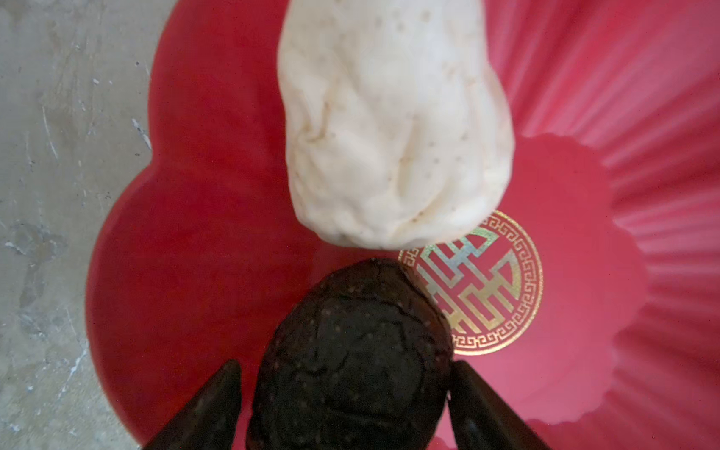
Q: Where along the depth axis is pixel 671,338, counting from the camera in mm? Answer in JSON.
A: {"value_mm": 117}
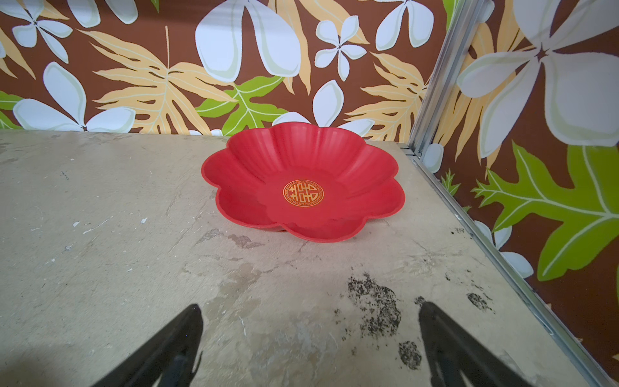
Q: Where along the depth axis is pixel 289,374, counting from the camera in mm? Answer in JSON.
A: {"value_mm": 163}
